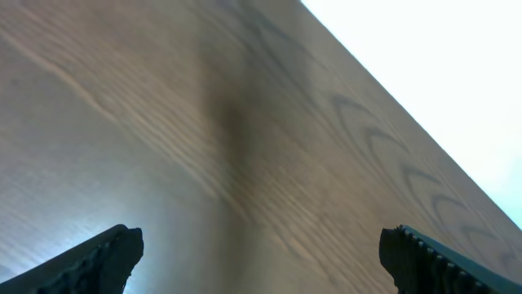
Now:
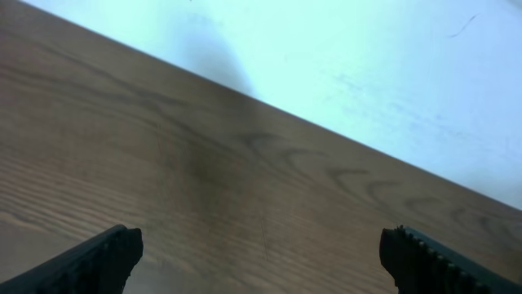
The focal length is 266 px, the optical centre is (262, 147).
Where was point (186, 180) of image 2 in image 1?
[265, 122]
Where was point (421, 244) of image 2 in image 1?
on the gripper
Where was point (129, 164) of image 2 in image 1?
[215, 84]
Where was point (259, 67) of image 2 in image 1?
[390, 26]
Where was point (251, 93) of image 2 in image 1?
[359, 52]
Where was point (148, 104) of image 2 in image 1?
[250, 24]
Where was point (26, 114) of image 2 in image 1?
out of view
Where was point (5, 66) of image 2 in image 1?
out of view
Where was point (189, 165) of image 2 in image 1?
[273, 108]
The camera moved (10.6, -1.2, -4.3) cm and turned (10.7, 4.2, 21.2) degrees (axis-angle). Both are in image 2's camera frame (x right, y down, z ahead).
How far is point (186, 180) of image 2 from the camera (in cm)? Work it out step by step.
In image 1: (265, 122)
Lens distortion: small
Without the rotation = (265, 122) rotated by (-10.7, -4.2, -21.2) degrees = (246, 175)
Shift in x = 246 − 186 = 60 px
Pixels from centre = 246 − 262 = -16 px
Depth = (focal length × move right − pixels from centre × move ahead) / shift = (266 × 10.6 − (-16) × (-4.3)) / 60 = (2819.6 − 68.8) / 60 = 2750.8 / 60 = 45.8 cm
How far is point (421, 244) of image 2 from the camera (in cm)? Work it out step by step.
In image 1: it moves with the camera, so can't triangulate
Depth ≈ 7.8 cm
